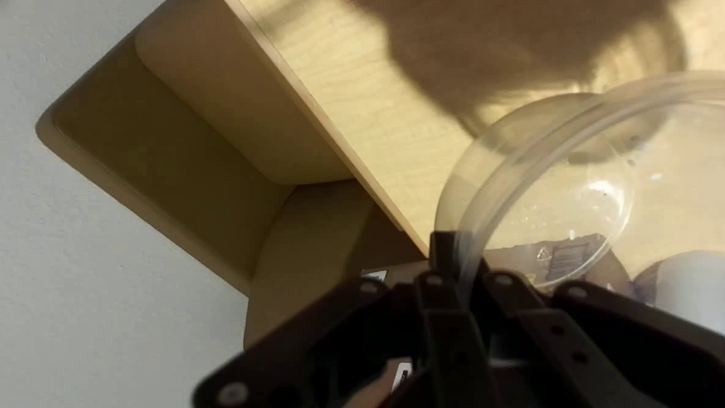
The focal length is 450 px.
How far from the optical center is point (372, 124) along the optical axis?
40.4 cm

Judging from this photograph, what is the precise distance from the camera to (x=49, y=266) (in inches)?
35.03

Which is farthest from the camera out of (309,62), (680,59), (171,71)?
(171,71)

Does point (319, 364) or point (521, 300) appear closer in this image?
point (319, 364)

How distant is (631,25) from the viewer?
0.267 metres

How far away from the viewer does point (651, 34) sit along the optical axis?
0.878 feet

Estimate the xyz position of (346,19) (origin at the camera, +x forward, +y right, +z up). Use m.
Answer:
(0.329, -0.012, 0.135)

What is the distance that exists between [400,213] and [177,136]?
2.350 feet

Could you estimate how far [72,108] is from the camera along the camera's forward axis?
87.2 cm

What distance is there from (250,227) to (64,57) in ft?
1.762

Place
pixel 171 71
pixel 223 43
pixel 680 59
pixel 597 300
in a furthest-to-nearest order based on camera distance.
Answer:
pixel 171 71
pixel 223 43
pixel 680 59
pixel 597 300

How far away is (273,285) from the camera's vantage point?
3.257 ft

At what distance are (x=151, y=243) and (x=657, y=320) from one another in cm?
110.3

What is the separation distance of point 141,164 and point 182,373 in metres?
0.501

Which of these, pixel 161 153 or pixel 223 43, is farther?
pixel 161 153

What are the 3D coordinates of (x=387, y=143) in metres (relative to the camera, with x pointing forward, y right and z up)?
(0.418, 0.023, 0.057)

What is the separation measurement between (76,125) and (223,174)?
315 mm

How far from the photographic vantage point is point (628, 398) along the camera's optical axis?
74 millimetres

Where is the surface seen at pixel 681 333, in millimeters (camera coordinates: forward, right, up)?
(102, 73, -30)

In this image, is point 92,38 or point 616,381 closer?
point 616,381

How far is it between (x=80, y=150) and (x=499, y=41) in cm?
86.2

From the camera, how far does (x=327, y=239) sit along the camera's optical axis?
3.189 feet

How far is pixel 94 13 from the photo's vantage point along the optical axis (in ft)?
3.373
